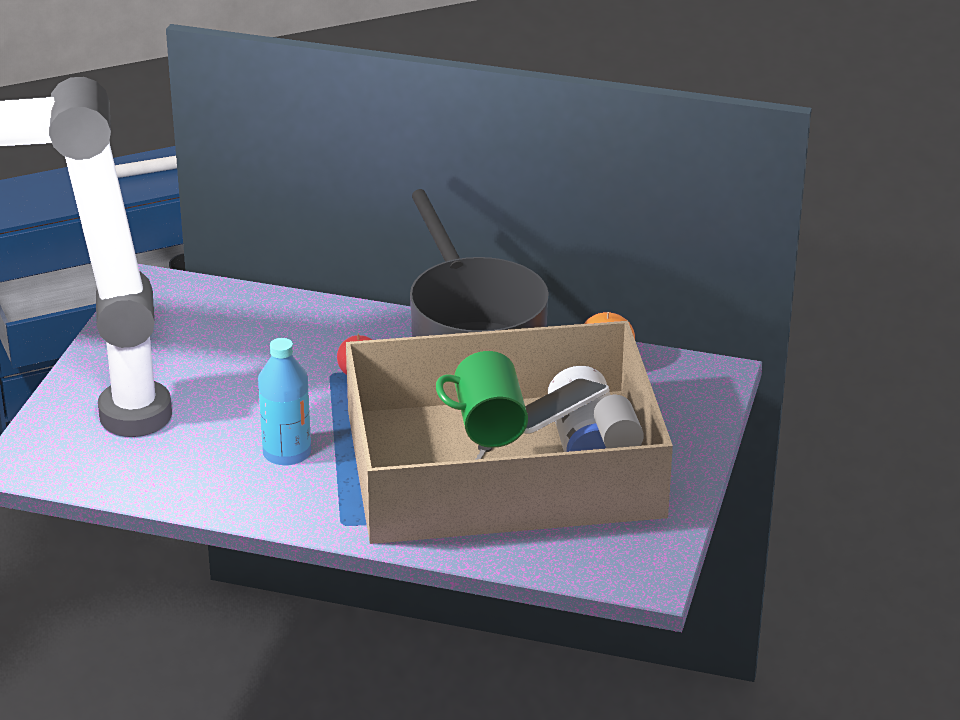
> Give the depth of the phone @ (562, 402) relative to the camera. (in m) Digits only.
3.06
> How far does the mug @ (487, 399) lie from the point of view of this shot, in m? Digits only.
2.96
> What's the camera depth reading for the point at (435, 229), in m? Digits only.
3.39
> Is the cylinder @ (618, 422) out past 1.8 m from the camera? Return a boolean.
True
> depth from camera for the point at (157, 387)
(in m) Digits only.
3.20
